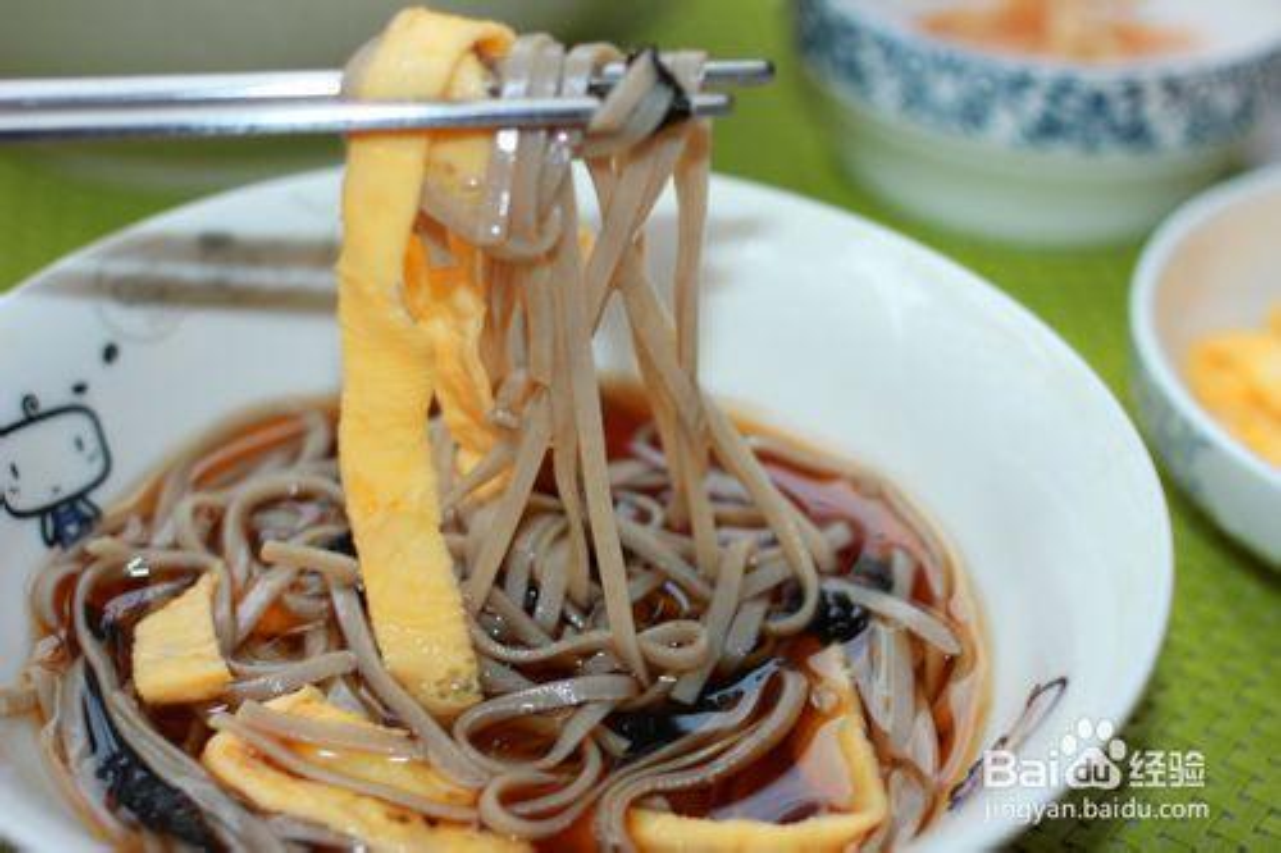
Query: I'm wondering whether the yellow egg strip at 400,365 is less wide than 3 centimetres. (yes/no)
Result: yes
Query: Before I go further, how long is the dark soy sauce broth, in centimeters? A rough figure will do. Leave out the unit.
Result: 15
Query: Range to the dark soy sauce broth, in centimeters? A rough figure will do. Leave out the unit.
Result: 35
